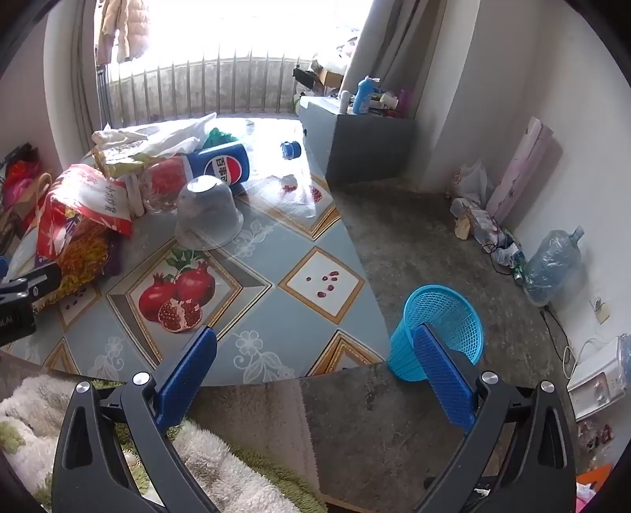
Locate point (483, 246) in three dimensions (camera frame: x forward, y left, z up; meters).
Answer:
(1.078, -0.922, 0.080)

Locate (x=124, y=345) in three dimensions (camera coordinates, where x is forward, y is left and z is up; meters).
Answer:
(0.158, 0.168, -0.076)

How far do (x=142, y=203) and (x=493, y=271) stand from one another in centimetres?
135.8

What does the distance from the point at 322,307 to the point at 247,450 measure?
15.3 centimetres

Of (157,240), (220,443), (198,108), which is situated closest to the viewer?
(220,443)

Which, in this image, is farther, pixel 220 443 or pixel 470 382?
pixel 220 443

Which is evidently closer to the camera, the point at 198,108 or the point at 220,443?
the point at 220,443

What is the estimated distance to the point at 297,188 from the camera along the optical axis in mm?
342

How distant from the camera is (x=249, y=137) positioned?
452 mm

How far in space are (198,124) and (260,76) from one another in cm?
217.5

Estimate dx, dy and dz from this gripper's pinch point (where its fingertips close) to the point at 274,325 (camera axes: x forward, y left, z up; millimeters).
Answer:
(70, 33, -18)

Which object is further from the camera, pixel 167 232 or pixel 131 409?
pixel 167 232

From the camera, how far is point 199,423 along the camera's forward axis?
158mm

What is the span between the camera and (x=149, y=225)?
25.7cm

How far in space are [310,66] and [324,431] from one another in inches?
83.88

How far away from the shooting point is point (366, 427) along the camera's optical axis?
53.0 centimetres

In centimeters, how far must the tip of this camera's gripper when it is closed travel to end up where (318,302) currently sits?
9.2

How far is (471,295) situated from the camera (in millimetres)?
869

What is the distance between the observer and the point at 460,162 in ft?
3.987

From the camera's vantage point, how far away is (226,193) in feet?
0.787

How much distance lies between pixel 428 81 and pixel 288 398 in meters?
1.606

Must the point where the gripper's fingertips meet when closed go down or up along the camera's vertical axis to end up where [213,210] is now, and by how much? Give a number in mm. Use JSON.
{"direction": "up", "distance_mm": 89}

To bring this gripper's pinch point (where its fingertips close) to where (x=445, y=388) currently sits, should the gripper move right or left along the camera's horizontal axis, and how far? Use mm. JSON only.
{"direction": "right", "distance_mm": 49}

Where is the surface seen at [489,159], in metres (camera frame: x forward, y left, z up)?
(1.208, -1.186, 0.682)

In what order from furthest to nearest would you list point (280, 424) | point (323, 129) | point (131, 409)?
1. point (323, 129)
2. point (280, 424)
3. point (131, 409)

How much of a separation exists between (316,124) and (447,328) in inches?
41.11

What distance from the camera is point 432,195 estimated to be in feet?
4.446
